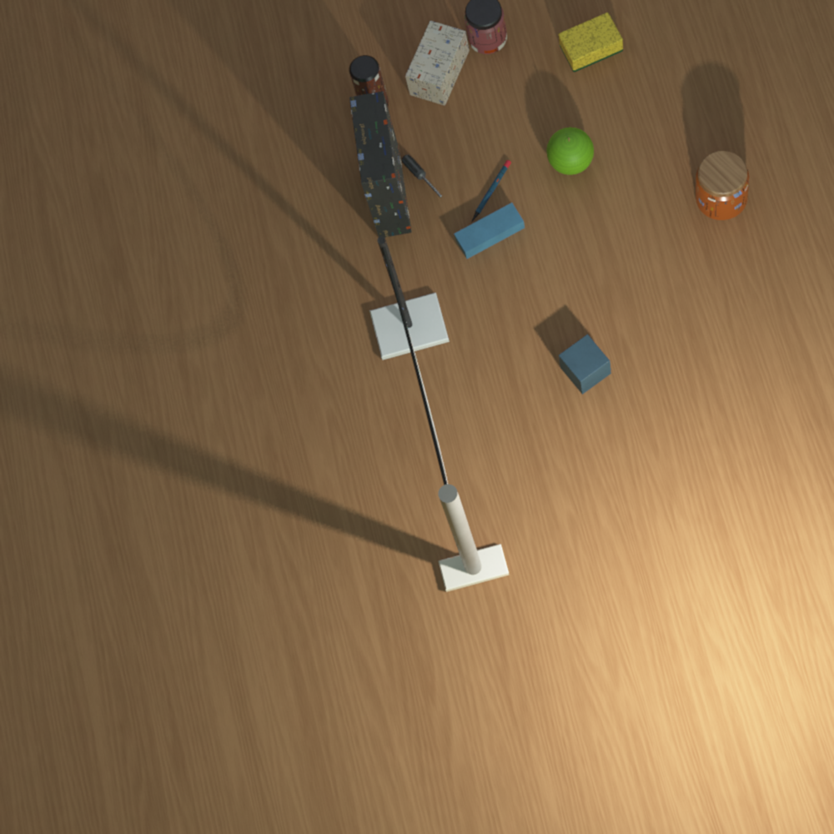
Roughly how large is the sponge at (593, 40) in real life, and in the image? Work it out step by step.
True size: about 10.3 cm
Opposite edges: (564, 53), (617, 30)
Apparent size = sqrt((617 - 564)^2 + (53 - 30)^2) = 58 px
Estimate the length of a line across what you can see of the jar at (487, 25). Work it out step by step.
True size: about 6.7 cm
Opposite edges: (467, 29), (504, 23)
Apparent size = sqrt((504 - 467)^2 + (29 - 23)^2) = 37 px
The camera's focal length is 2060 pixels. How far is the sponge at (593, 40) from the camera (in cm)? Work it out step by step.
Depth = focal length * true size / apparent size = 2060 * 10.3 / 58 = 365.8 cm
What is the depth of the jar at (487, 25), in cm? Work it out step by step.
Depth = focal length * true size / apparent size = 2060 * 6.7 / 37 = 373.0 cm
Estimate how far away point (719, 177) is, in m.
3.449
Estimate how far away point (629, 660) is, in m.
3.290
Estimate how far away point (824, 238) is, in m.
3.497
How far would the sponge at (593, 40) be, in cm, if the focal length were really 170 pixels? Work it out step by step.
Depth = focal length * true size / apparent size = 170 * 10.3 / 58 = 30.2 cm
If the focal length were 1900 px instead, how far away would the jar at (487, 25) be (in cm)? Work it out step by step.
Depth = focal length * true size / apparent size = 1900 * 6.7 / 37 = 344.1 cm
